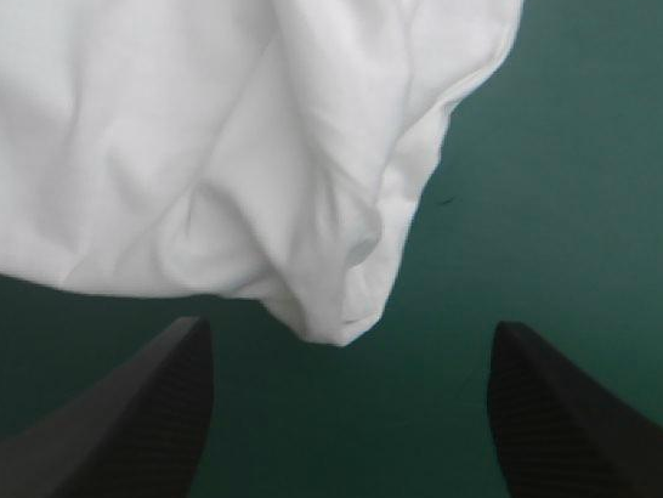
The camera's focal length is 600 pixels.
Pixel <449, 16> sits 210 mm from the camera.
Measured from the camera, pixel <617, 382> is 245 mm away.
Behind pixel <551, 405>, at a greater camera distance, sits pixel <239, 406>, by 158 mm.
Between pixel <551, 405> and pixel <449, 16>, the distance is 160 mm.
